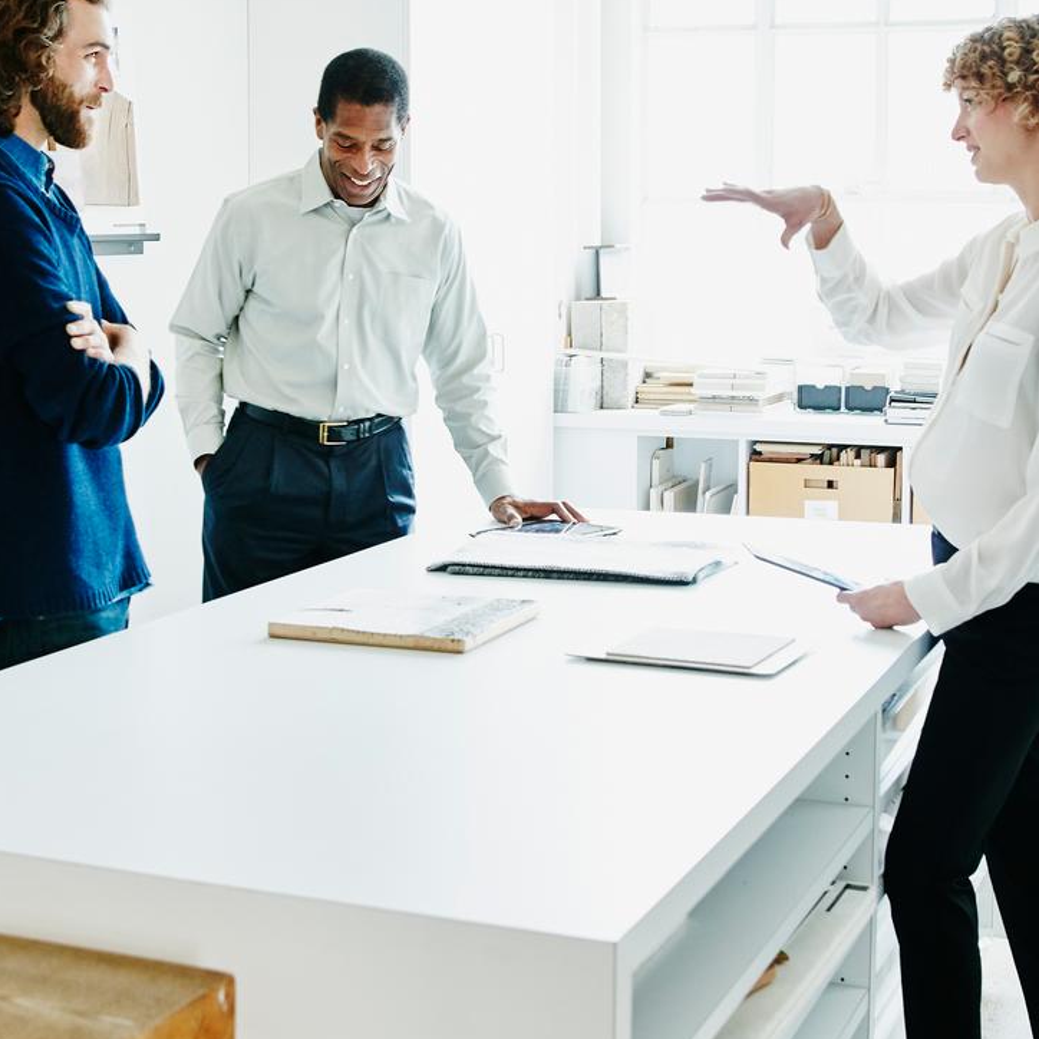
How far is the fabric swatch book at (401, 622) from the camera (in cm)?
251.0
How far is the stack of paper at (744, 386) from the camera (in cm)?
584.8
